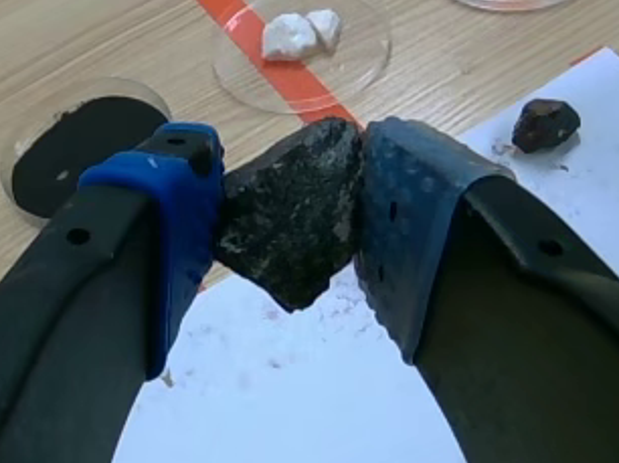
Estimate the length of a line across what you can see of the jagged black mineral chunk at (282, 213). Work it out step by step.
Physical size ≈ 2.3 cm
Edge pixels: (221, 209), (359, 219)
Size in the image = √((359 - 221)² + (219 - 209)²) = 138 px
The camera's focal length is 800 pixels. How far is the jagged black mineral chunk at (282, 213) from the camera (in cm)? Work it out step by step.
Distance = focal length × physical size / size in the image = 800 × 2.3 / 138 = 13.3 cm
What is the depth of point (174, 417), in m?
0.30
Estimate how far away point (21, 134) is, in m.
0.41
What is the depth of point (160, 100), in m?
0.40
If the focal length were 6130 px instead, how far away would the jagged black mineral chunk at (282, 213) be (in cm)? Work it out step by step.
Distance = focal length × physical size / size in the image = 6130 × 2.3 / 138 = 102.2 cm
